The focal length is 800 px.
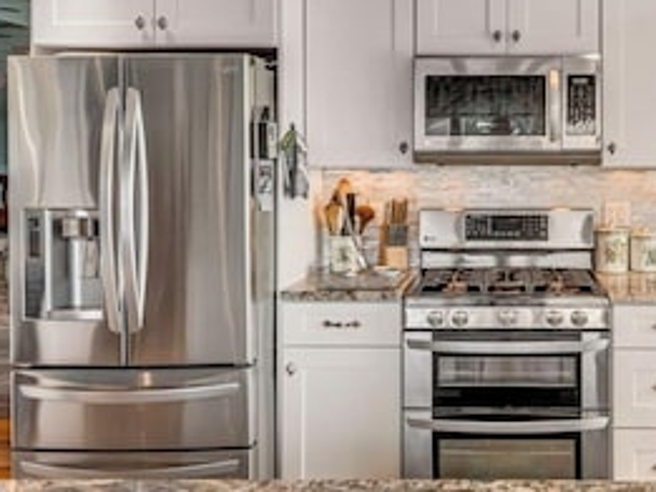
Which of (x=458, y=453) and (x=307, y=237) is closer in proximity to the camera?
(x=458, y=453)

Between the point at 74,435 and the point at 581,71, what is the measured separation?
2.27m

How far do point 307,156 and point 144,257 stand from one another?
0.78m

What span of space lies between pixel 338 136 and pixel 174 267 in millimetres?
848

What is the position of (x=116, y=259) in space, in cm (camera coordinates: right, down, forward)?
(-69, 3, 294)

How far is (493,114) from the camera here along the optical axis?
3.11 metres

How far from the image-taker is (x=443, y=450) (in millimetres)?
2926

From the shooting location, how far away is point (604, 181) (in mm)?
3409

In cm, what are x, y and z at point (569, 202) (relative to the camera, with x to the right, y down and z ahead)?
(107, -19, 346)

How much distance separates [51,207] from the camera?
118 inches

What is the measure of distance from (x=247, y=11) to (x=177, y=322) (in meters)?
1.17

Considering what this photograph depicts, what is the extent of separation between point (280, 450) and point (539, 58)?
1758mm

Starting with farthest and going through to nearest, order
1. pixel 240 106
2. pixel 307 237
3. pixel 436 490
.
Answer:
1. pixel 307 237
2. pixel 240 106
3. pixel 436 490

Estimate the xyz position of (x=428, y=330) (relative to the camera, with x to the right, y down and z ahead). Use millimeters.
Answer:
(369, 296, 2925)

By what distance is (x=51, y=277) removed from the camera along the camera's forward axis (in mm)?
3073

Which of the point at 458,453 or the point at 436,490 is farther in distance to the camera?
the point at 458,453

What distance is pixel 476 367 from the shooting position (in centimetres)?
289

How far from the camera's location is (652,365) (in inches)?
110

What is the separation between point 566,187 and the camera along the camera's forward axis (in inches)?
136

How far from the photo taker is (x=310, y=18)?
10.8 feet

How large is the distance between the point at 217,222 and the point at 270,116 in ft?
1.50

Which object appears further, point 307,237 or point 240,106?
point 307,237

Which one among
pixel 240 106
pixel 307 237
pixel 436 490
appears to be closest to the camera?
pixel 436 490
